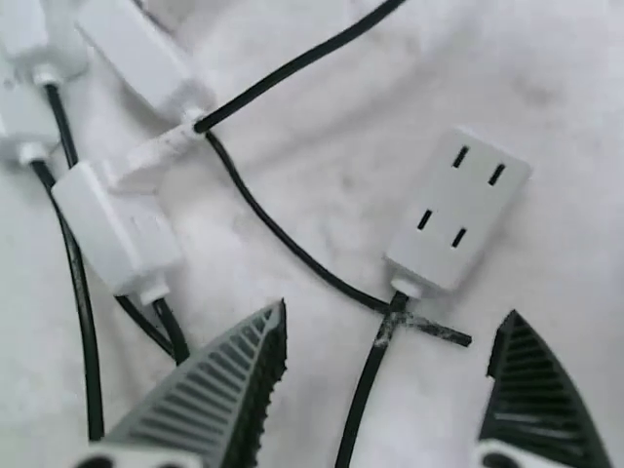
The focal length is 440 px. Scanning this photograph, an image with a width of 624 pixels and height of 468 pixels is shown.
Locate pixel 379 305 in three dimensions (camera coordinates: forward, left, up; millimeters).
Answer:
(160, -24, -26)

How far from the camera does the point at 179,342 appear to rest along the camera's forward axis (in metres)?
0.164

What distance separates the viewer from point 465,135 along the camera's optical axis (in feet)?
0.447

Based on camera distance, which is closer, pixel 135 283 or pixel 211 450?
pixel 211 450

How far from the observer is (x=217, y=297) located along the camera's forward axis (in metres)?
0.181

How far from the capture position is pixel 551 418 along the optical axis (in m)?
0.082

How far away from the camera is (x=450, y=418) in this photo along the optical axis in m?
0.159

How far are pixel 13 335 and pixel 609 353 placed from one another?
0.814 feet

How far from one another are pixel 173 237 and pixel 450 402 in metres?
0.122

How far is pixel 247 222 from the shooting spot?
176 millimetres

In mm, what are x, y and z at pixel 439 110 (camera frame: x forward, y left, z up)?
(155, -44, 43)

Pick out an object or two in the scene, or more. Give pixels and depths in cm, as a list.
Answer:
- white outlet block [458, 219]: 13.8 cm

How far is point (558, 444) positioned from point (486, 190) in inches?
3.04

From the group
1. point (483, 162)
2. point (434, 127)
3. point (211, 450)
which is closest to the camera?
point (211, 450)

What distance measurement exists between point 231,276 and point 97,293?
65mm

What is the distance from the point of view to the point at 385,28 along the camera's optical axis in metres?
0.159

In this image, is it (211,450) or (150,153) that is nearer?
(211,450)

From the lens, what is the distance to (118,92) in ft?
0.614
